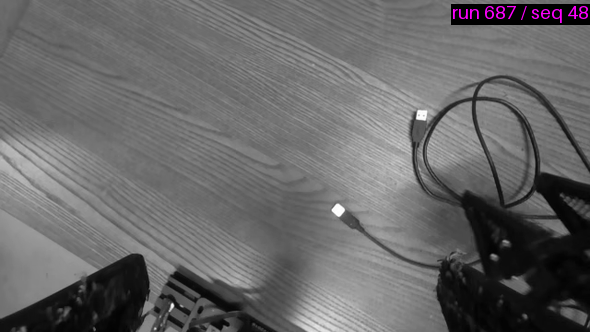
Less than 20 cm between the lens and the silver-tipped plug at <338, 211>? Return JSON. {"result": false}
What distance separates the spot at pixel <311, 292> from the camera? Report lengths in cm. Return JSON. {"result_cm": 40.3}
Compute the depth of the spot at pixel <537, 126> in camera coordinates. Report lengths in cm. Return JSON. {"result_cm": 37.7}
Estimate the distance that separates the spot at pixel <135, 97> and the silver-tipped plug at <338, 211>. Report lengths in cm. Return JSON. {"result_cm": 33.4}
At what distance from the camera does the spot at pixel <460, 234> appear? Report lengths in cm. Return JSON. {"result_cm": 38.4}
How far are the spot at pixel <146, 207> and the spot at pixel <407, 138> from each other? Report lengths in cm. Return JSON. {"result_cm": 37.5}
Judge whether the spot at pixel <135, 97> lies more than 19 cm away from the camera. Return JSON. {"result": true}
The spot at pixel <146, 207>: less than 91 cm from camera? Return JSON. {"result": true}
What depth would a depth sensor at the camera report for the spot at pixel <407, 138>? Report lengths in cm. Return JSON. {"result_cm": 39.4}
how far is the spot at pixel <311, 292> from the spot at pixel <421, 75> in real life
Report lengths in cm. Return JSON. {"result_cm": 32.5}
